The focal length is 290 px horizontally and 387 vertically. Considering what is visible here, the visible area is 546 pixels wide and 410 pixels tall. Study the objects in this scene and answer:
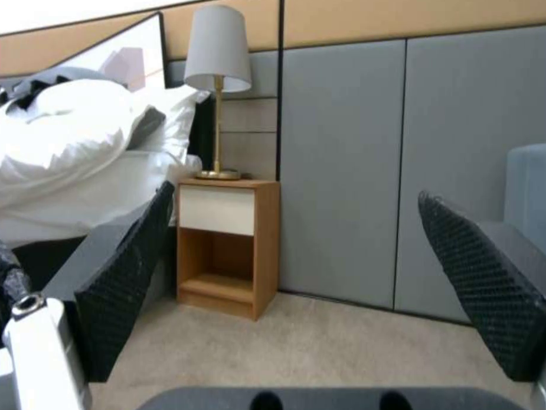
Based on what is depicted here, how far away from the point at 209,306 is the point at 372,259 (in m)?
0.722

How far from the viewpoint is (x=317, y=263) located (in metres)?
1.348

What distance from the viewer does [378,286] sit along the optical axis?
125.4 centimetres

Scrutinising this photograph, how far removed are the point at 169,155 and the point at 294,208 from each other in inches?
22.88

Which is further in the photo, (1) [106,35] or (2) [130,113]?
(1) [106,35]

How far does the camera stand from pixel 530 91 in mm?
1021

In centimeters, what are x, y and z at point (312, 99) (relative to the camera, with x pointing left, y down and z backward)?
(-17.3, -35.5, -130.4)

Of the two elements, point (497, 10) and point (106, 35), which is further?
point (106, 35)

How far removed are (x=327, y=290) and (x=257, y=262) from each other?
39.3cm

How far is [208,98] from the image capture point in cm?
146.4

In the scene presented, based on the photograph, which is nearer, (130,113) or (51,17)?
(130,113)

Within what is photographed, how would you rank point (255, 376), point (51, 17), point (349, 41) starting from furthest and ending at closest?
point (51, 17), point (349, 41), point (255, 376)

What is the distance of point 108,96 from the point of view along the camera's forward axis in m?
1.009

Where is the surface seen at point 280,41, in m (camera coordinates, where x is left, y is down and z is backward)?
(-0.030, -0.565, -1.330)

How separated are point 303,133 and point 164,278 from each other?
0.800 m

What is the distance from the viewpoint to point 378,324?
44.62 inches

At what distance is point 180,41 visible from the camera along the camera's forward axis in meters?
1.494

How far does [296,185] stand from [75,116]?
875mm

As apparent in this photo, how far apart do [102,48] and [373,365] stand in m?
1.791

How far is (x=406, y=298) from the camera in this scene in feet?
3.990

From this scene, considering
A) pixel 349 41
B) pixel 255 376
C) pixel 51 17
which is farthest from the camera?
pixel 51 17

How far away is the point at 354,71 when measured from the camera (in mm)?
1232

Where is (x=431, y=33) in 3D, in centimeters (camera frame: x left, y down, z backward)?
(-61.5, -50.3, -111.8)
